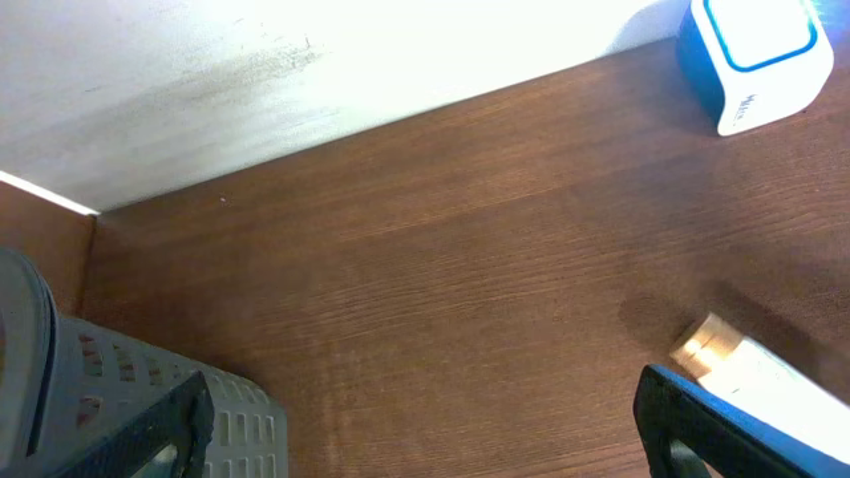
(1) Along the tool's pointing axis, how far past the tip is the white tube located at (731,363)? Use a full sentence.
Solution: Projected onto the approach axis, the distance from the fingertips to the white tube located at (731,363) comes to 18.1 cm.
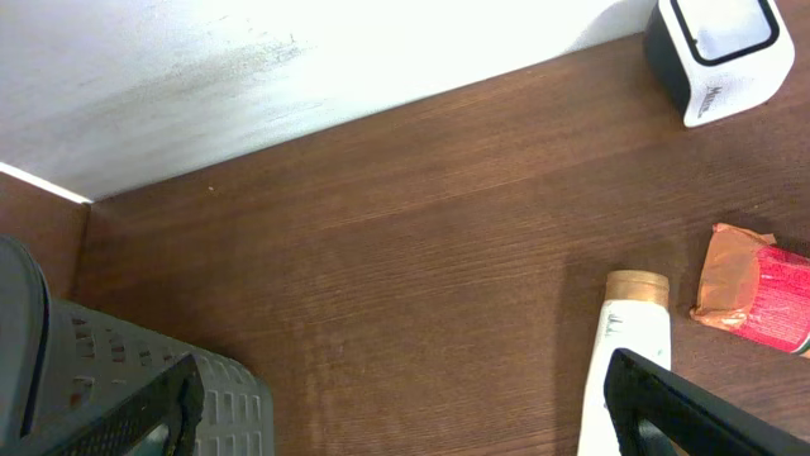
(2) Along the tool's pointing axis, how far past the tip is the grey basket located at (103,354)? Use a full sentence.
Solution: Projected onto the approach axis, the distance from the fingertips to the grey basket located at (103,354) comes to 10.5 cm.
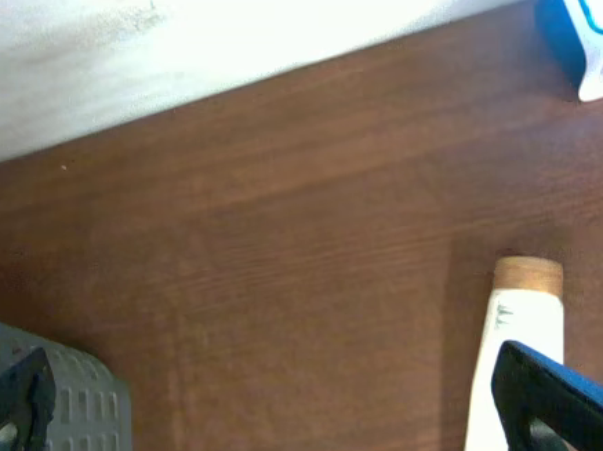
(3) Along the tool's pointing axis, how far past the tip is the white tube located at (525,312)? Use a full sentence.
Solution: Projected onto the approach axis, the distance from the fingertips to the white tube located at (525,312) comes to 19.5 cm.
